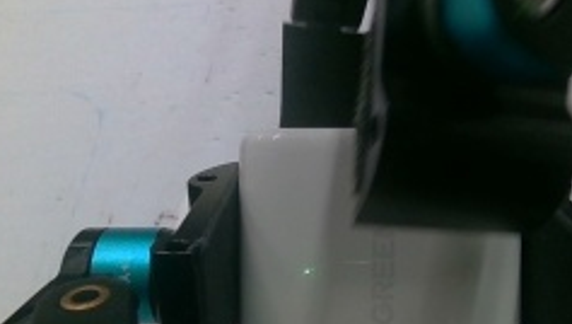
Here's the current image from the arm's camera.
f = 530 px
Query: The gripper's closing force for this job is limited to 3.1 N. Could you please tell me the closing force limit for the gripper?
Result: The gripper's closing force limit is 3.1 N.
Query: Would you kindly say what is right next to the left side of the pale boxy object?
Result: A black gripper part is right next to its left side.
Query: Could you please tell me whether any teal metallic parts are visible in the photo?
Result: Yes, there are.
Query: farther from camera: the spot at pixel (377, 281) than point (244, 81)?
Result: no
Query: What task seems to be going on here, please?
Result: Gripping or handling a pale boxy object
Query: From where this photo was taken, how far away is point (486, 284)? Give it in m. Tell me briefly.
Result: About 0.09 m from the camera.
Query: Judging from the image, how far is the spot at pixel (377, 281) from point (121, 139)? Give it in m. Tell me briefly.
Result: Around 0.27 m.
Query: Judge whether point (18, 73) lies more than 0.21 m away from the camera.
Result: yes
